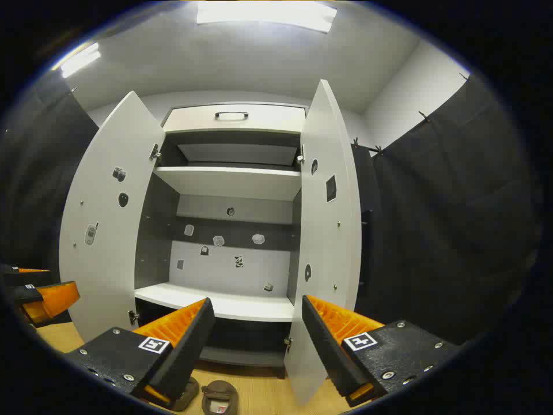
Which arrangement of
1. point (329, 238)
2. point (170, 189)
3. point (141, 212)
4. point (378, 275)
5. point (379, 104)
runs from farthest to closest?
point (379, 104) > point (378, 275) > point (170, 189) > point (141, 212) > point (329, 238)

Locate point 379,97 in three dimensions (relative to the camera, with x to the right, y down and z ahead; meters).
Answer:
(1.230, -1.407, 1.483)

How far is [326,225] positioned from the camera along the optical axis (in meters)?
0.298

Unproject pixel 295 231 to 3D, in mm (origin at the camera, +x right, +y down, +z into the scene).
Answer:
(71, 98, 658)

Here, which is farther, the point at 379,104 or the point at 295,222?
the point at 379,104

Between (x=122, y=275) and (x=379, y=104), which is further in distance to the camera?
(x=379, y=104)

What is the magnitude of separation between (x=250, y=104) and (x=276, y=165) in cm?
32.5

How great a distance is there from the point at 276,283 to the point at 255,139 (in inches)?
24.95

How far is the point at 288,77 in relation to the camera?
1.506 m

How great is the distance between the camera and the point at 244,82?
1.603m

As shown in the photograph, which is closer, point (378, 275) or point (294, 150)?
point (294, 150)

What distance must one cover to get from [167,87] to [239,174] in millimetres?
2247

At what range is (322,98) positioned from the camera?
0.328 meters

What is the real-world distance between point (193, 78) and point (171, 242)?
6.866 feet

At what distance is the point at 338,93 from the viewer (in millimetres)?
1642

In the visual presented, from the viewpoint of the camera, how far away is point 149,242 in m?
0.490

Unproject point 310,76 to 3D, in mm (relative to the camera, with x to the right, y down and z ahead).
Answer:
(413, -1564, 1459)

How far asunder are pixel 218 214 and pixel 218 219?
0.083 feet

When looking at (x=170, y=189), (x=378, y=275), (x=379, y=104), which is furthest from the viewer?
(x=379, y=104)

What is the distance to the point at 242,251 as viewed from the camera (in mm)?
726

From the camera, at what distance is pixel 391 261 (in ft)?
2.729

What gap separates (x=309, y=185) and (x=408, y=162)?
838mm

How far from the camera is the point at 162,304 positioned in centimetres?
37.4
